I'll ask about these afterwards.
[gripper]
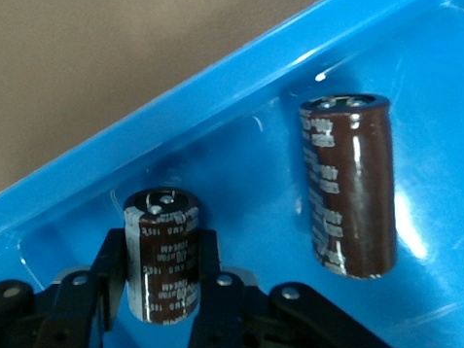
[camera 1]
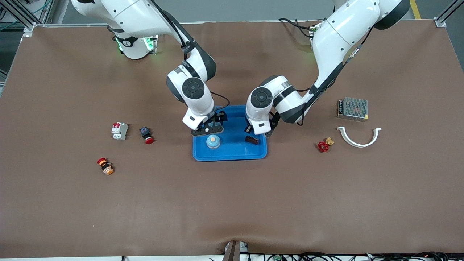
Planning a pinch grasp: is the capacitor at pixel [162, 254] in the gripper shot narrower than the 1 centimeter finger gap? no
